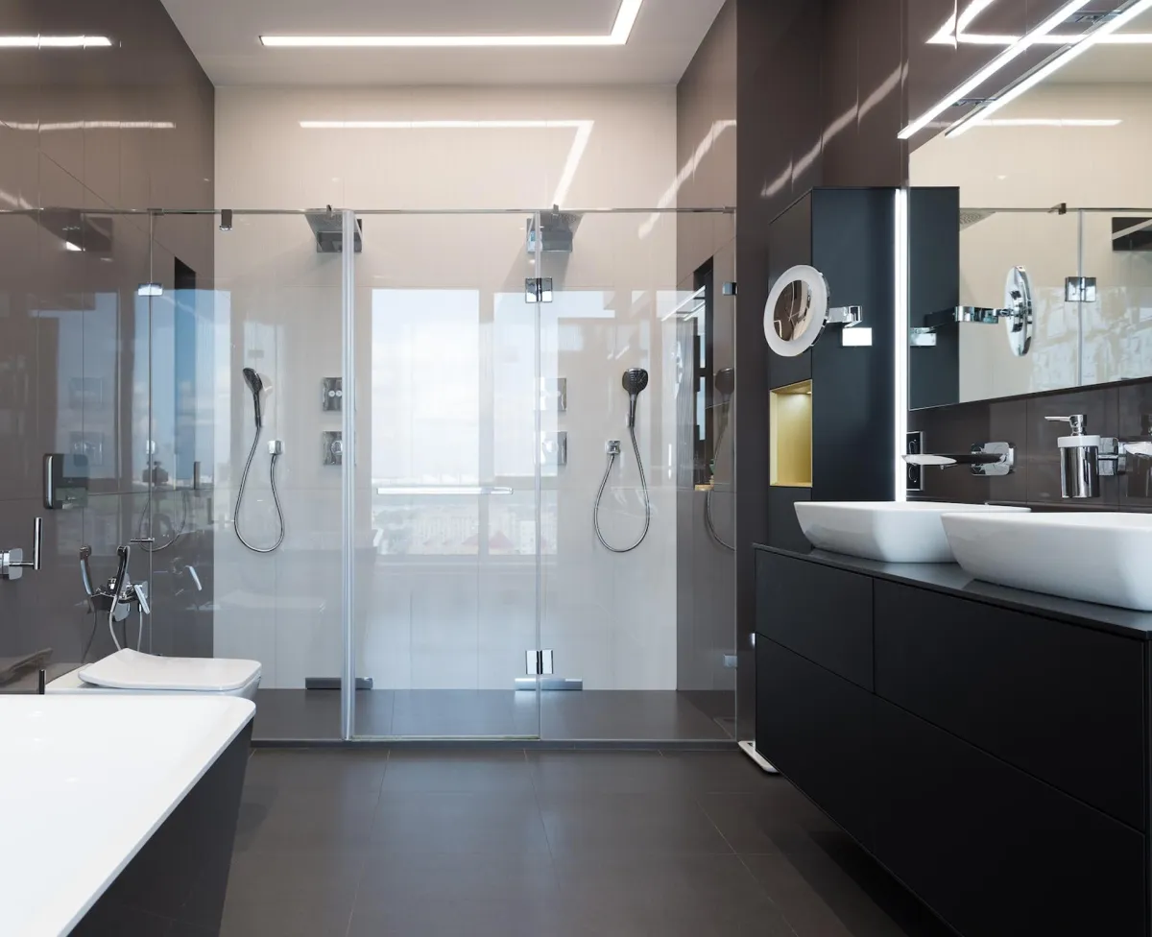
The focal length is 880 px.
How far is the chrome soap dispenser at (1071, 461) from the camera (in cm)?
204.7
